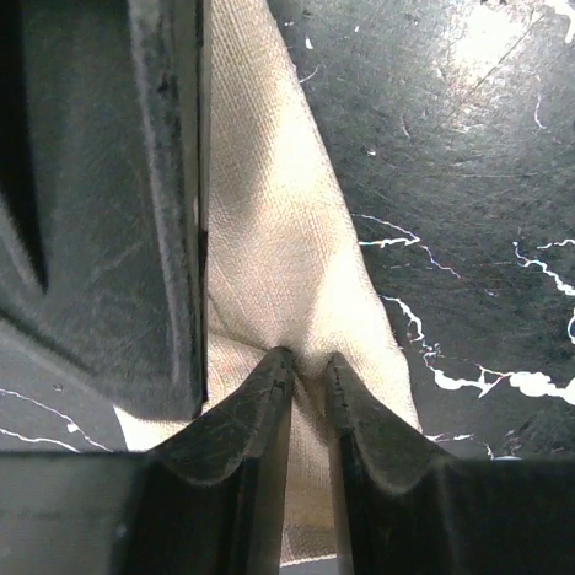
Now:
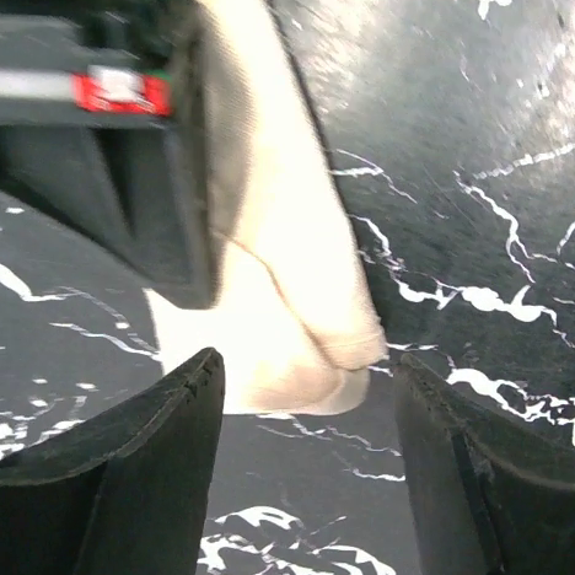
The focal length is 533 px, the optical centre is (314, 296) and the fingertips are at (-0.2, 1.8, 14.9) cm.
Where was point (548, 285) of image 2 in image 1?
out of view
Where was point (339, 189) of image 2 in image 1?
[365, 263]
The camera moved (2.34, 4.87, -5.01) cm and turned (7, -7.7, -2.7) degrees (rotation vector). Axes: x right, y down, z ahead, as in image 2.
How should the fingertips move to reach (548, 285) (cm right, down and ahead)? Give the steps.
Match in image 1: out of view, so can't triangulate
Depth by eye ≈ 19.2 cm
Right of the camera = (x − centre x) × depth ÷ focal length = (548 − 314) × 19.2 ÷ 533 = 8.4 cm
Down from the camera = (y − centre y) × depth ÷ focal length = (285 − 296) × 19.2 ÷ 533 = -0.4 cm
From the fingertips = (right, down, depth) − fingertips = (8.4, -0.4, 19.2) − (-0.2, 1.8, 14.9) = (8.6, -2.2, 4.3) cm
Between the fingers? no
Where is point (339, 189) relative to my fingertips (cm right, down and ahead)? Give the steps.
Match in image 1: (365, 263)
Lens distortion: small
With the camera's turn undone = (365, 263) rotated by (-7, 7.7, 2.7) degrees = (439, 332)
Shift in y = 332 − 189 = 143 px
Pixels from centre = 332 − 296 = 36 px
Depth = (focal length × move down − pixels from centre × move ahead) ÷ shift = (533 × 4.87 − 36 × (-5.01)) ÷ 143 = (2595.71 − (-180.36)) ÷ 143 = 2776.07 ÷ 143 = 19.4 cm
Right of the camera = (x − centre x) × depth ÷ focal length = (339 − 314) × 19.4 ÷ 533 = 0.9 cm
Down from the camera = (y − centre y) × depth ÷ focal length = (189 − 296) × 19.4 ÷ 533 = -3.9 cm
From the fingertips = (right, down, depth) − fingertips = (0.9, -3.9, 19.4) − (-0.2, 1.8, 14.9) = (1.1, -5.7, 4.5) cm
Between the fingers? no
